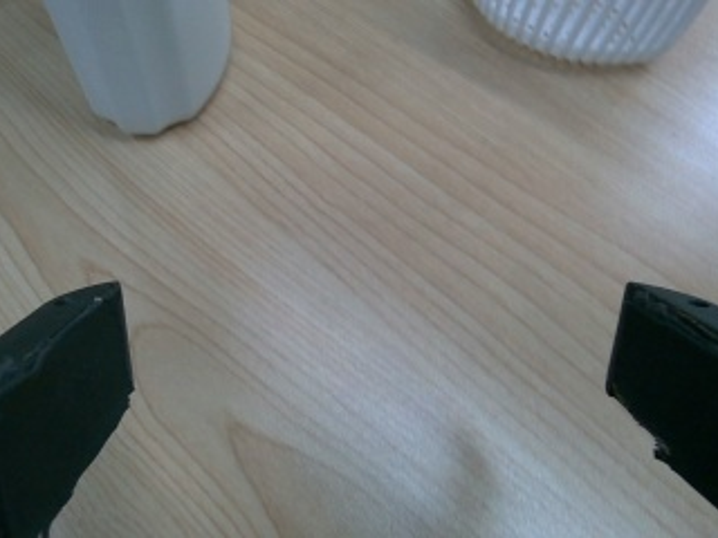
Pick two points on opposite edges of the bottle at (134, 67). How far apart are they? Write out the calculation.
Actual size ≈ 5.7 cm
Edge pixels: (72, 67), (225, 67)
Size in pixels = 225 − 72 = 153 px
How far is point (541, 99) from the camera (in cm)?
20.6
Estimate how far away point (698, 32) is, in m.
0.23
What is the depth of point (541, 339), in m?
0.15
